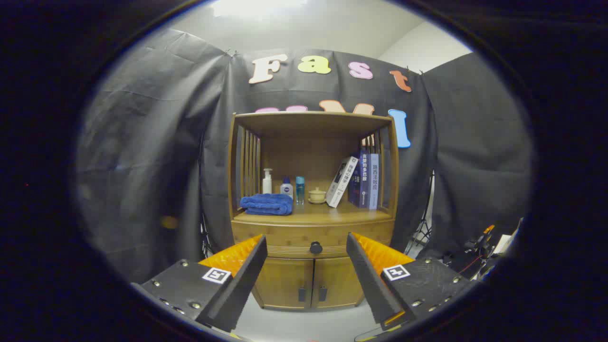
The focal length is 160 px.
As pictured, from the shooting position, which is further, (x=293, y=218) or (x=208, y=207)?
(x=208, y=207)

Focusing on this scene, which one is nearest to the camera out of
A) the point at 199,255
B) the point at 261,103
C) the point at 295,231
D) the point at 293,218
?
the point at 295,231

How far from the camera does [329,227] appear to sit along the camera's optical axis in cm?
43.9

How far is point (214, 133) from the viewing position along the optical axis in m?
0.784

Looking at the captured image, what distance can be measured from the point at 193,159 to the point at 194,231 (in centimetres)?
47.8

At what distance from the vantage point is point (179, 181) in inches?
24.59

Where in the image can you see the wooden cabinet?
(311, 280)

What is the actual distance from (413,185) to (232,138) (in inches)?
42.65

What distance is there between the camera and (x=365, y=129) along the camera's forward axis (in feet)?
2.009

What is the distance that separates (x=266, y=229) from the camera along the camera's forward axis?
43.2cm

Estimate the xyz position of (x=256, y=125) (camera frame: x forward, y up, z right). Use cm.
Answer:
(56.7, 23.6, -20.2)

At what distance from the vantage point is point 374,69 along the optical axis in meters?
0.905

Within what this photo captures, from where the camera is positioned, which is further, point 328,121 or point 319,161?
point 319,161

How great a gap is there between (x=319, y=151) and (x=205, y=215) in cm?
79.7

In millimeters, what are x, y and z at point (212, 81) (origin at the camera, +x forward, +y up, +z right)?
(721, 760, -659)

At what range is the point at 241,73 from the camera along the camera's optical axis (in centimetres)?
85.3

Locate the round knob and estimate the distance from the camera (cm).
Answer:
(316, 247), 41.1 cm

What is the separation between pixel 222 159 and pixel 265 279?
73.3cm

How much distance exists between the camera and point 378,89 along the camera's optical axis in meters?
0.898
